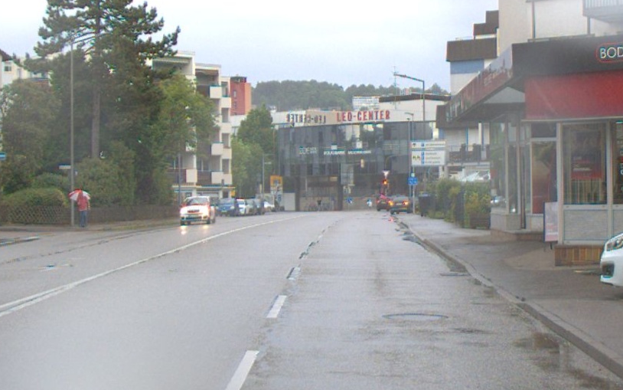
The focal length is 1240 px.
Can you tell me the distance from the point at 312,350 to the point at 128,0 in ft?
192

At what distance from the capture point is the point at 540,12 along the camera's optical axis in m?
50.5

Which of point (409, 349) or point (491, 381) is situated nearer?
point (491, 381)

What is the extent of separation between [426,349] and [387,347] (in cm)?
39

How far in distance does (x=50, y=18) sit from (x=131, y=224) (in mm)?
11849

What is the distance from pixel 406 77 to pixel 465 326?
64.2 meters

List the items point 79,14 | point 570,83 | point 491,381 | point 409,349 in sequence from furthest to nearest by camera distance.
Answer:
point 79,14 → point 570,83 → point 409,349 → point 491,381

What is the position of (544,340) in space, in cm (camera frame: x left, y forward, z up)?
(-235, 1236, -140)

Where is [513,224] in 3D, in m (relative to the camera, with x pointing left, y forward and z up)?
(-5.36, 32.48, -0.75)

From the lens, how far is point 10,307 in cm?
1587

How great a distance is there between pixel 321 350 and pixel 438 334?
5.60ft

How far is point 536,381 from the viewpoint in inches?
390

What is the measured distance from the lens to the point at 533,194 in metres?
30.3

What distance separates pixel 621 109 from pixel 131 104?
52.8 metres

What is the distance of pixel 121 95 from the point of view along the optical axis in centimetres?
6760

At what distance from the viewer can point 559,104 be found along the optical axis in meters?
21.3

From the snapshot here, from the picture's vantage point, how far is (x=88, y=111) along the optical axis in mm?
69562

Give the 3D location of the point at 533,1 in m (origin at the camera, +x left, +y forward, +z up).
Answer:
(-9.24, 51.01, 7.70)

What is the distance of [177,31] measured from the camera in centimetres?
6922

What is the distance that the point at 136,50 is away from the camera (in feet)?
229

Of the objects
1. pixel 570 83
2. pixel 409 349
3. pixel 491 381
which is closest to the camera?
pixel 491 381

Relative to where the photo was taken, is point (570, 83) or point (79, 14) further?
point (79, 14)
